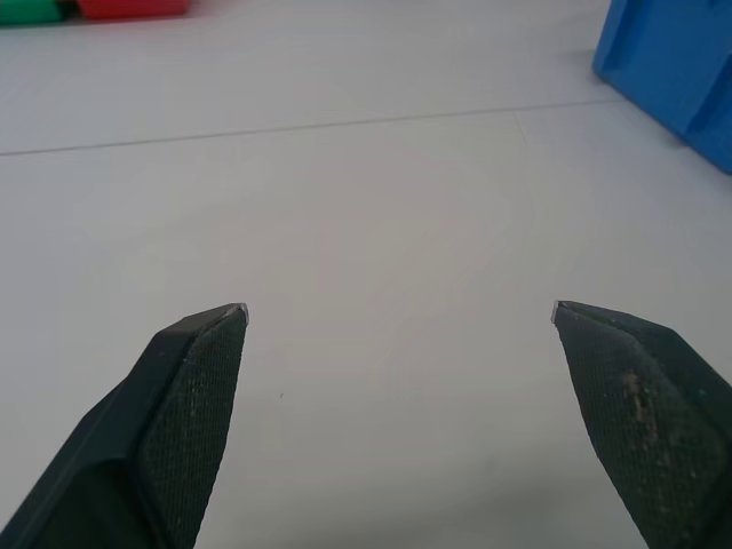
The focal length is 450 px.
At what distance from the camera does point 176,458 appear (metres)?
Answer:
0.065 metres.
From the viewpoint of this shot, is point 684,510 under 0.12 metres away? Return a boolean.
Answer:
True
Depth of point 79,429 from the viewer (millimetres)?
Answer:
62 millimetres, roughly.
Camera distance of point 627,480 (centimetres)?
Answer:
Approximately 7.4 centimetres.
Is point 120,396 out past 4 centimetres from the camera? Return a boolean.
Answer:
True
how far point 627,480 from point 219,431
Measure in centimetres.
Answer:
I'd say 7.1 centimetres.
